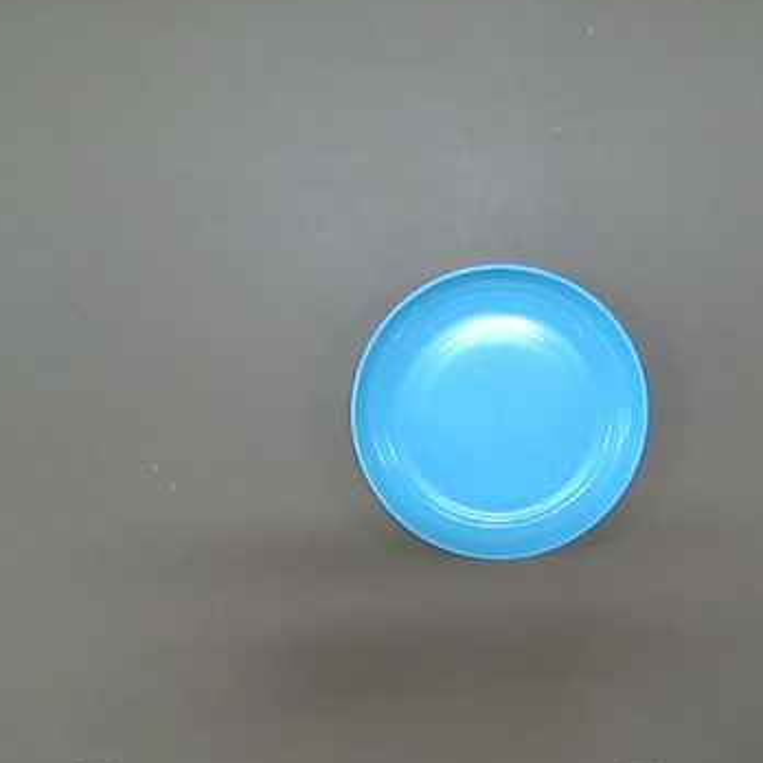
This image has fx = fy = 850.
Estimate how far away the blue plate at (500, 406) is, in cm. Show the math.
Actual span ≈ 19.6 cm
Edges: (354, 412), (647, 412)
Span in pixels = 647 − 354 = 293 px
Distance from the camera = focal length × actual span ÷ span in pixels = 850 × 19.6 ÷ 293 = 56.9 cm
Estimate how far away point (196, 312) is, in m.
0.583
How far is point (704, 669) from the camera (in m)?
0.619
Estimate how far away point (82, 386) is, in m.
0.591
